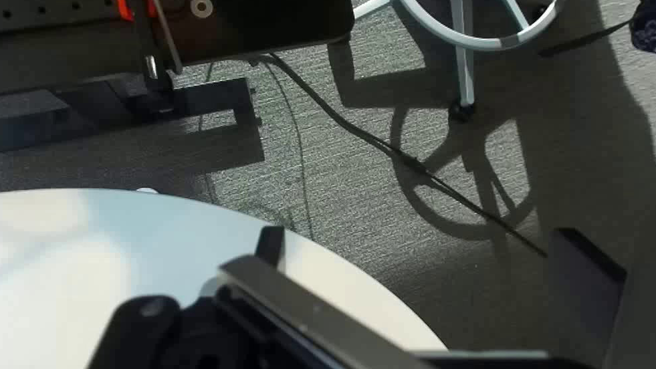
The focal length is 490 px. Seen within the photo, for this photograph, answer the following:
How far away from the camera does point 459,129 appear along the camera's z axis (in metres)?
1.39

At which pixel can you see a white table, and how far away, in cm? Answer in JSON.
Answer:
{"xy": [163, 253], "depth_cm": 47.9}

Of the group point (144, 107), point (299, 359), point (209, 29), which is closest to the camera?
point (299, 359)

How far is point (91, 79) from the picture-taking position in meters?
0.42

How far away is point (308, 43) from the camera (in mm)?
476

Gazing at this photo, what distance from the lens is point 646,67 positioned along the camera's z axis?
1534 millimetres

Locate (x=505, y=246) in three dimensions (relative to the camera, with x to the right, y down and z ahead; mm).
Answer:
(502, 175, 1398)

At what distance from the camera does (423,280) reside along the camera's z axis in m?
1.34

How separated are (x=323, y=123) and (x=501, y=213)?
0.57m

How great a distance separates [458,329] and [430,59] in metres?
0.76

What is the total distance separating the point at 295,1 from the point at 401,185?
91.7 cm

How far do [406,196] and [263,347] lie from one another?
4.149 feet

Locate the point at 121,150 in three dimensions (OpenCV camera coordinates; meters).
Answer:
(-0.500, -0.084, 1.185)

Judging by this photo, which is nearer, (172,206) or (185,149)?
(172,206)

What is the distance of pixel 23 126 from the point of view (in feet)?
3.65

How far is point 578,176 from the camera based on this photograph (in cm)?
145.9

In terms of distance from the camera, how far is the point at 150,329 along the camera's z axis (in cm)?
9.6

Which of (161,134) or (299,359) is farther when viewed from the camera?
(161,134)
